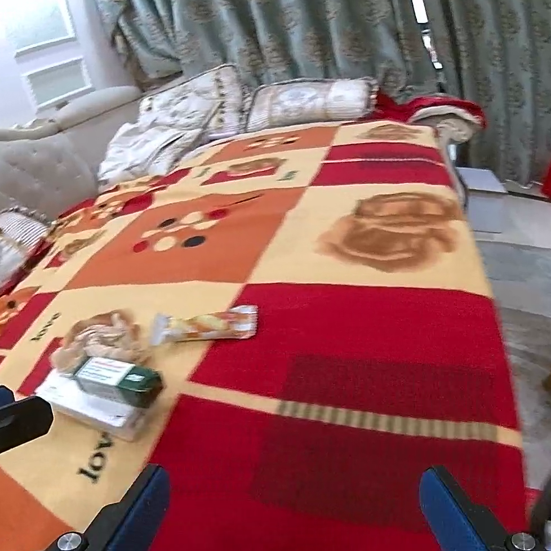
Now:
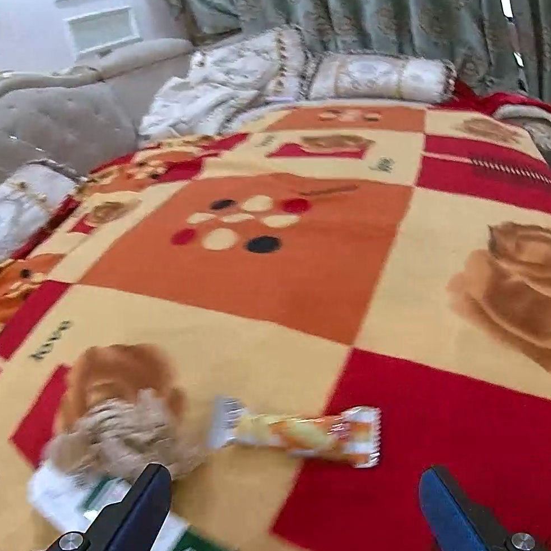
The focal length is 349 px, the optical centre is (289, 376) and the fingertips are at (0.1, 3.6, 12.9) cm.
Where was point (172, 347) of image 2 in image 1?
[132, 307]
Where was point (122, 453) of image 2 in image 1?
[99, 346]
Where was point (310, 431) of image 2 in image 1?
[211, 320]
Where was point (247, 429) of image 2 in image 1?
[174, 326]
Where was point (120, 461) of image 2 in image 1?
[98, 351]
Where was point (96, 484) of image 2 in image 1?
[81, 363]
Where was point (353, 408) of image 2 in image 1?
[238, 307]
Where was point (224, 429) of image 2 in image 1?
[162, 330]
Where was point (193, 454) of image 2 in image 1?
[143, 349]
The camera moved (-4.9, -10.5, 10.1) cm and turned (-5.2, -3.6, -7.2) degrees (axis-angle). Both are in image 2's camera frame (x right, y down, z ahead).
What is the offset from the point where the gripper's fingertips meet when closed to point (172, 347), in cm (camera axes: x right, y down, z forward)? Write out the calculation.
Match in image 1: (132, 307)
Lens distortion: too large to triangulate
Estimated depth ≈ 24.7 cm
Right of the camera ≈ -8.7 cm
Down from the camera ≈ -2.2 cm
Offset = (right, down, depth) − fingertips = (-8.7, -2.2, 24.7) − (0.1, 3.6, 12.9) = (-8.8, -5.8, 11.8) cm
Between the fingers? no
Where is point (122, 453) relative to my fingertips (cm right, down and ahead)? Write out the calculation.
Match in image 1: (99, 346)
Lens distortion: too large to triangulate
Estimated depth ≈ 15.9 cm
Right of the camera ≈ -8.4 cm
Down from the camera ≈ 3.9 cm
Offset = (right, down, depth) − fingertips = (-8.4, 3.9, 15.9) − (0.1, 3.6, 12.9) = (-8.5, 0.3, 3.0) cm
Between the fingers? no
